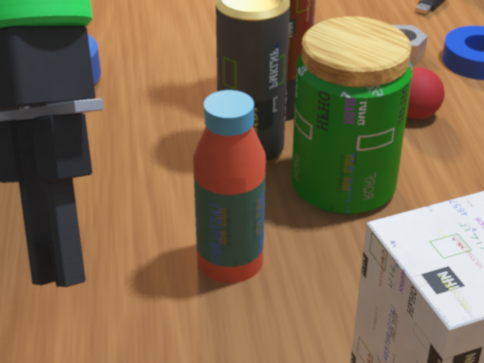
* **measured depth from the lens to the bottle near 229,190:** 55.0 cm.
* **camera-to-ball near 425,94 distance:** 72.4 cm.
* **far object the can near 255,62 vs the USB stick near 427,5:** The USB stick.
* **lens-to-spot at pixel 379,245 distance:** 40.5 cm.
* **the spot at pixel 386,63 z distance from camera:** 58.2 cm.
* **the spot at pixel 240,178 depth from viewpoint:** 54.6 cm.
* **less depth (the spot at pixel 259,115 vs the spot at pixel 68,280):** The spot at pixel 68,280.
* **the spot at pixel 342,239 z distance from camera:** 63.4 cm.
